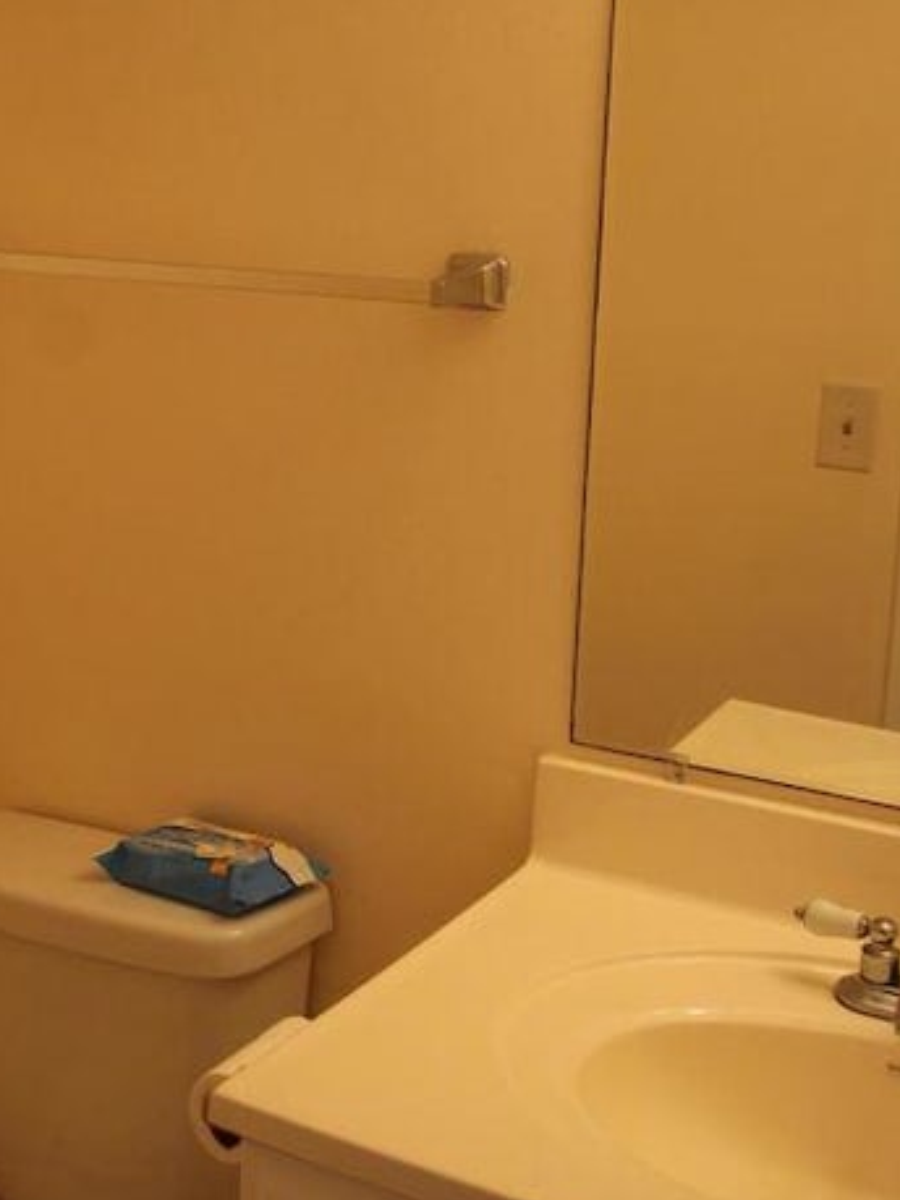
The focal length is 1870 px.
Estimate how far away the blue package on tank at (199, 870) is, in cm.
183.5
